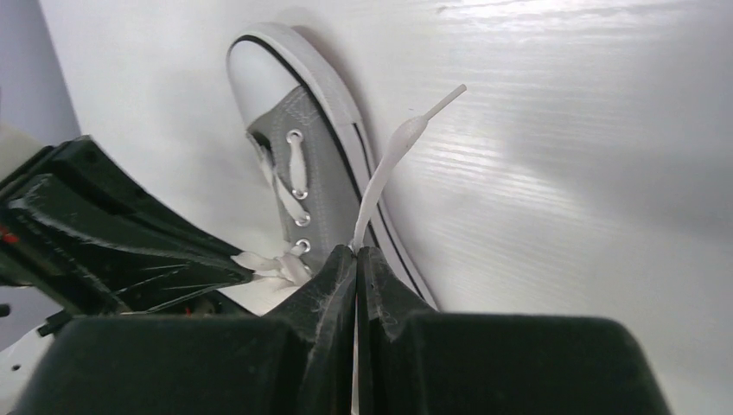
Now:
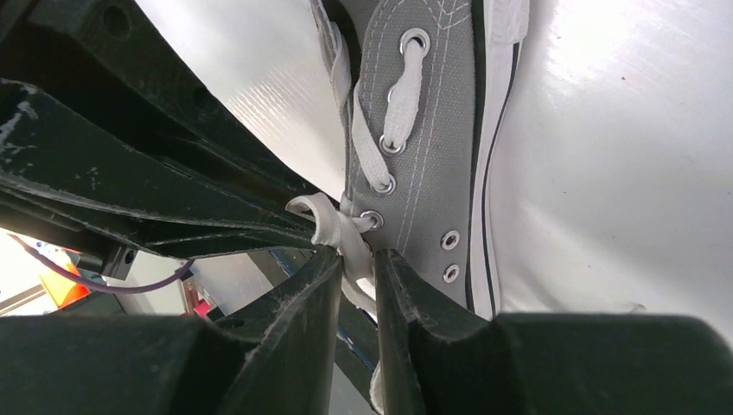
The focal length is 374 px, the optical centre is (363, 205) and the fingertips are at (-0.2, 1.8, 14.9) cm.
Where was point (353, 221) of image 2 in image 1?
[290, 253]
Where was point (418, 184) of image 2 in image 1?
[323, 212]
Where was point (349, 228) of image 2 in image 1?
[288, 259]
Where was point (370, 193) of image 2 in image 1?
[297, 228]
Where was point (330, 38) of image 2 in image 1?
[259, 151]
